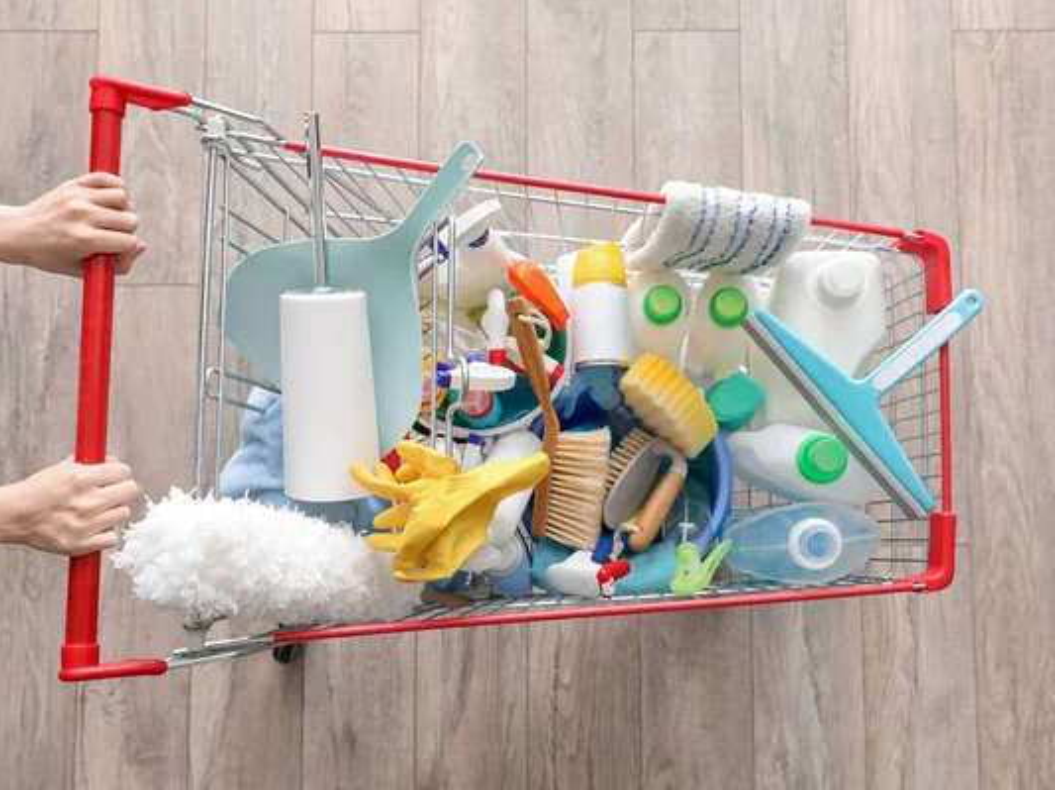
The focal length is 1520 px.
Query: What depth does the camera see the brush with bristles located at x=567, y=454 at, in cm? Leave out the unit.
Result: 152.1
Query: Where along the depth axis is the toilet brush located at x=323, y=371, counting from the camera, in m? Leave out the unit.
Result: 1.349
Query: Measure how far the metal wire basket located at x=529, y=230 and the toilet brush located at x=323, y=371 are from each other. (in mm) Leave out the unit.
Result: 605
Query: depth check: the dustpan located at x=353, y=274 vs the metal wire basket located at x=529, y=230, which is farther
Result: metal wire basket
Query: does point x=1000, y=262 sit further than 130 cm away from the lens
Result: yes
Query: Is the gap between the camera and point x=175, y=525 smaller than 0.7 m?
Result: no
